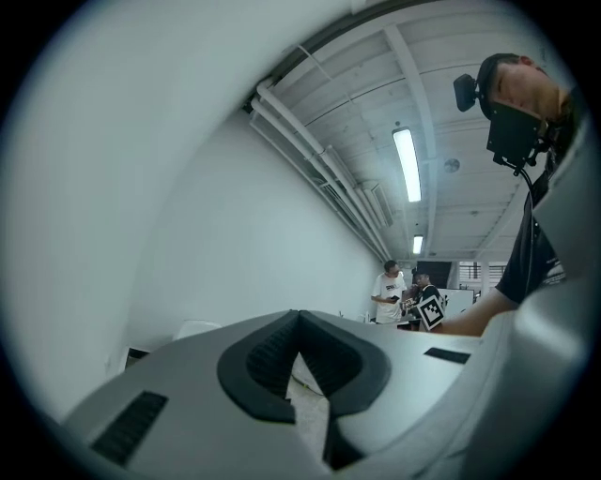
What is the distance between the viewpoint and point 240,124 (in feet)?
5.11

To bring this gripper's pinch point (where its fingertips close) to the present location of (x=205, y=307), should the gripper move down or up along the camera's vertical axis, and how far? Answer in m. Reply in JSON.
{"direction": "down", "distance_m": 0.689}

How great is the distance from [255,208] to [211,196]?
569 millimetres

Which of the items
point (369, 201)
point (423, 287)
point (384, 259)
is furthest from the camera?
point (384, 259)

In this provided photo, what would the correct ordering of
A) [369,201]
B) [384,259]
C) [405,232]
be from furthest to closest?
[384,259] → [405,232] → [369,201]

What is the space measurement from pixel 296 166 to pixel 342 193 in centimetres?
100.9

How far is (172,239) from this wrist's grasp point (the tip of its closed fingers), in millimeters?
1573

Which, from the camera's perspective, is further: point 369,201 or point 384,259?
point 384,259

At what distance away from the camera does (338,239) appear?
3.25 metres

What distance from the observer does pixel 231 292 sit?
1.50 m

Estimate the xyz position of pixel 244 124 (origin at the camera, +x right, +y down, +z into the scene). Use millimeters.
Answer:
(-807, -1643, 1601)

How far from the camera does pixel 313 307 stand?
2541 millimetres

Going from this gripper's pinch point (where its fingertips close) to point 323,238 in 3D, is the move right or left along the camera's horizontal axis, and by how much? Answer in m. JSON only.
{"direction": "right", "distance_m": 0.433}

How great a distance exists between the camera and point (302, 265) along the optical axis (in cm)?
237.6

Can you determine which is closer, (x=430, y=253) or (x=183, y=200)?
(x=183, y=200)

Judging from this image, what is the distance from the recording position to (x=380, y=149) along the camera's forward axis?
193.2cm

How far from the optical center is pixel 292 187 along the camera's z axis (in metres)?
2.25

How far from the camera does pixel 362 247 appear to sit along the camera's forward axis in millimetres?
4275

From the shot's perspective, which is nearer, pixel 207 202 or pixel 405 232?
pixel 207 202

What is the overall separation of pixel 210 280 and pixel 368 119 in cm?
290.0

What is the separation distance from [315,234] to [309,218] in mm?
337

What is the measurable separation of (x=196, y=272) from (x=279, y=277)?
43.29 inches

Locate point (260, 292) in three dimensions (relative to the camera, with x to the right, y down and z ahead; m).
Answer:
(-0.546, 0.716, 1.782)

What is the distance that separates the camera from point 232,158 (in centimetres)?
152.2

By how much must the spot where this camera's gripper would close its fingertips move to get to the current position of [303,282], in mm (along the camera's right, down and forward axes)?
(31, 692, 2264)

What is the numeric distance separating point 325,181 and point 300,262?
1.62 meters

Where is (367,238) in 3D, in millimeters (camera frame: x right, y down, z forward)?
(2145, -30, 4349)
